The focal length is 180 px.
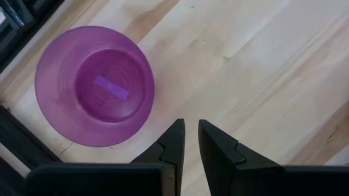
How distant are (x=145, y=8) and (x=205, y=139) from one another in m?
0.194

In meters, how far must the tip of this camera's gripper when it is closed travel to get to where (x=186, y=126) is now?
0.119

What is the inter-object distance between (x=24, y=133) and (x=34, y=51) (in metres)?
0.109

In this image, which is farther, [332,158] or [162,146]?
[332,158]

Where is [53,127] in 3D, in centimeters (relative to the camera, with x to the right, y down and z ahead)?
(-16.3, 3.6, 23.2)

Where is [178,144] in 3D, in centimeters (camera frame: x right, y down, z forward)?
(0.1, 1.8, 7.2)

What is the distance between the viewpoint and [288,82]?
0.218m

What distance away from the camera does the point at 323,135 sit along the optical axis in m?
0.221

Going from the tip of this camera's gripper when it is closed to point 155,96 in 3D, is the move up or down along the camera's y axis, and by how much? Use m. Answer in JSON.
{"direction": "up", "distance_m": 0.024}

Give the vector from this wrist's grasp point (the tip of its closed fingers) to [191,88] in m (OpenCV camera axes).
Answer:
(0.009, -0.034, 0.114)

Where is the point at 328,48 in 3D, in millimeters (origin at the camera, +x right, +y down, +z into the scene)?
(185, -63, 212)

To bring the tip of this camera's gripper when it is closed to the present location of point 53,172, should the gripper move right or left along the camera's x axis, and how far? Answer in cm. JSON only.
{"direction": "left", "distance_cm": 3.4}

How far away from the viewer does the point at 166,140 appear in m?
0.075

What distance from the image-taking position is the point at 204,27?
216mm

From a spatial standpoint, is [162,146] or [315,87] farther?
[315,87]

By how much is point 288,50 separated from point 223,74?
8.3cm

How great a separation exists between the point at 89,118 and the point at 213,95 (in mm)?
163

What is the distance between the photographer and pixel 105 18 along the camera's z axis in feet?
0.721

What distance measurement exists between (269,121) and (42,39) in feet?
1.007

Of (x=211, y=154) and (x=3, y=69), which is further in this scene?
(x=3, y=69)

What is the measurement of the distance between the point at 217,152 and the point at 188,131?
16.0cm

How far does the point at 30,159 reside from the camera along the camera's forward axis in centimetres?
23.0

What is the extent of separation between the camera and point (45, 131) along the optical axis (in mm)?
236

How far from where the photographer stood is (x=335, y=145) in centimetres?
22.1

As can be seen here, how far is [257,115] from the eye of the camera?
22.3 cm
